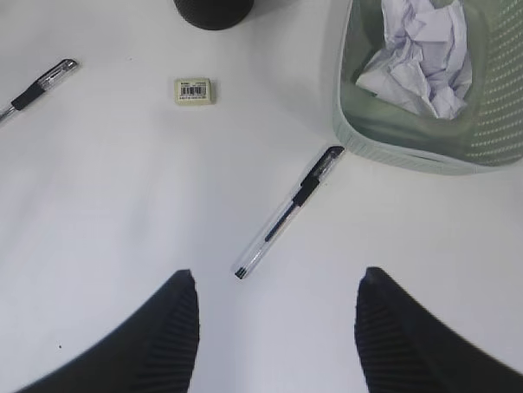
Determine how far the end effector tips are from the basket at x=485, y=130.
Answer:
Something like 332 mm.
